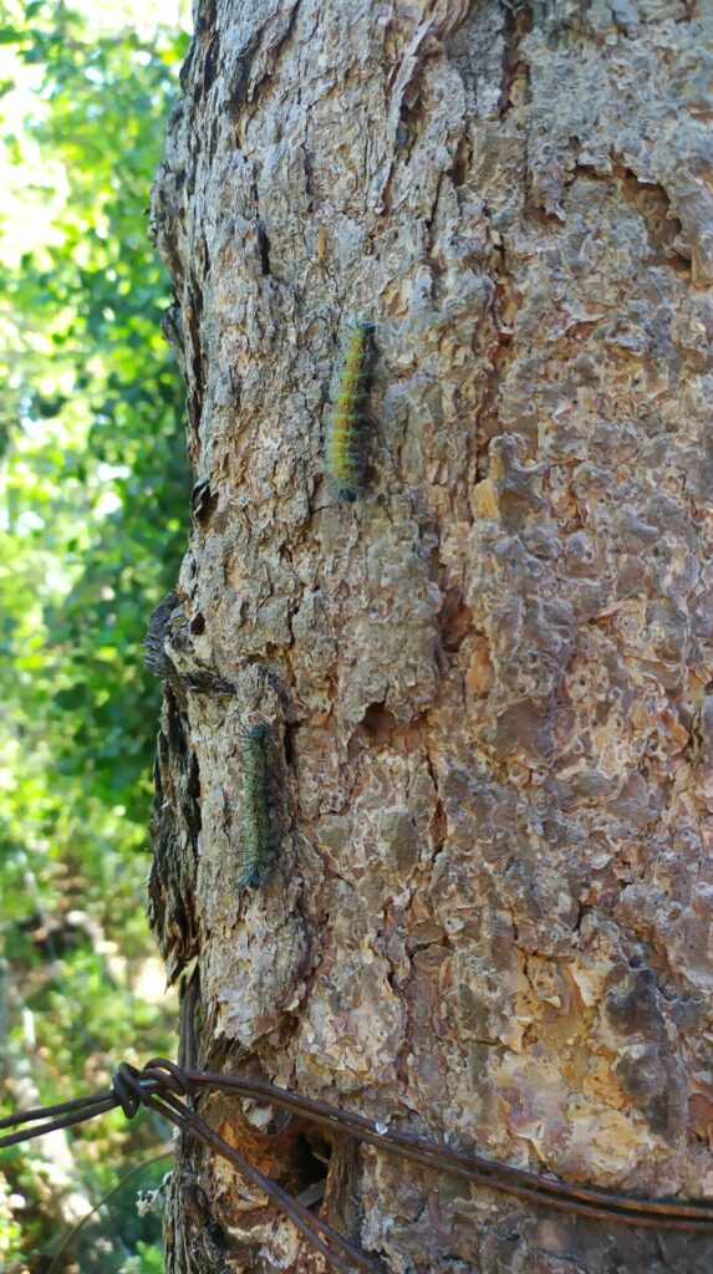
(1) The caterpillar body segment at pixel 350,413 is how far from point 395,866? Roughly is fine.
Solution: 13 centimeters
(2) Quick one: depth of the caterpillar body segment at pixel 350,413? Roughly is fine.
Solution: 41 centimeters
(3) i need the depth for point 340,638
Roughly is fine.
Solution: 42 centimeters
